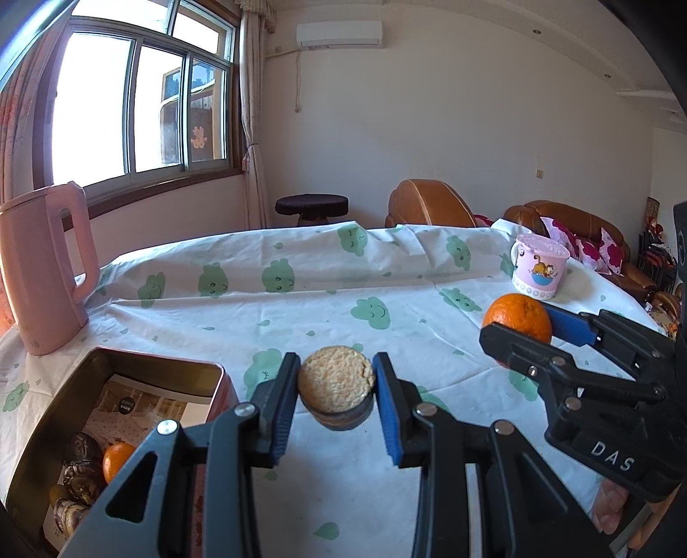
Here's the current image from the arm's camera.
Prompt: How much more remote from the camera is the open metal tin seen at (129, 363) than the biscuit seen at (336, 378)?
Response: Around 0.06 metres.

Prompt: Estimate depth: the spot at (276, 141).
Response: Around 2.16 metres.

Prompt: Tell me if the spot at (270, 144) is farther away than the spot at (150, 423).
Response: Yes.

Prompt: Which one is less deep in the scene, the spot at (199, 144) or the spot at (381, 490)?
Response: The spot at (381, 490).

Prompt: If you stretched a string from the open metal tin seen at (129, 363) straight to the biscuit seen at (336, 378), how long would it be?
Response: Around 0.19 metres.

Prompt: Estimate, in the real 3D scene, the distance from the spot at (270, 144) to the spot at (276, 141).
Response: Around 0.06 metres.

